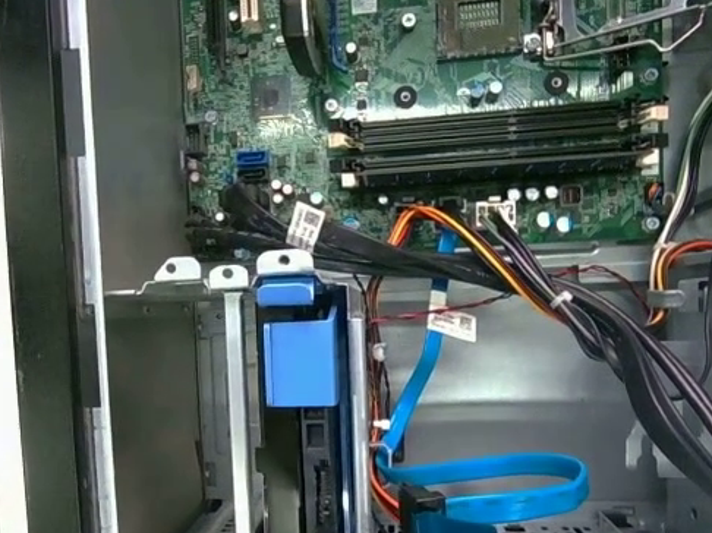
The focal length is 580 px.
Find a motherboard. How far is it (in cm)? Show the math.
Location: (362, 101)
Opposite edges: (186, 113), (665, 113)
Apparent size = 665 - 186 = 479 px
Physical size ≈ 24.0 cm
Depth = focal length · physical size / apparent size = 580 · 24.0 / 479 = 29.1 cm
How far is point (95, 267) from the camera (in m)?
0.177
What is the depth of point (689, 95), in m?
0.290
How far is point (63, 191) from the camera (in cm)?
17.2
